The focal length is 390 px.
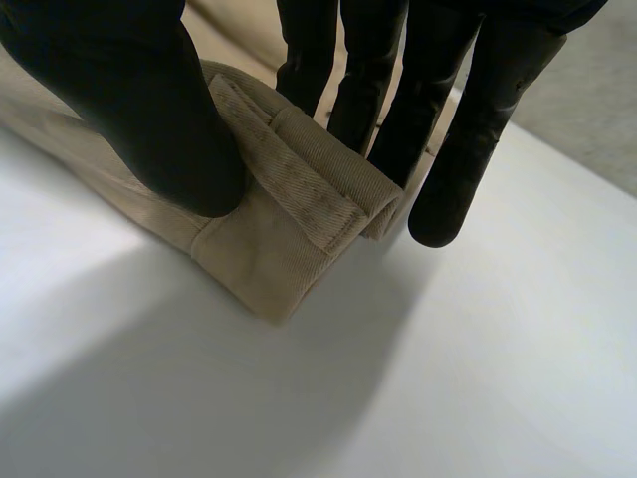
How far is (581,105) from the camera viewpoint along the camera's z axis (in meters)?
0.539

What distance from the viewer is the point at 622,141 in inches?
20.90

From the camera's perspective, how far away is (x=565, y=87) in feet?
1.773

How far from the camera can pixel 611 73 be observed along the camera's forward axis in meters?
0.510

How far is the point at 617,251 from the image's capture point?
1.497 ft

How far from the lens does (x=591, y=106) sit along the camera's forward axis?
53.3cm

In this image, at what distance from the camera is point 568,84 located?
537mm

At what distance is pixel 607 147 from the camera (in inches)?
21.32
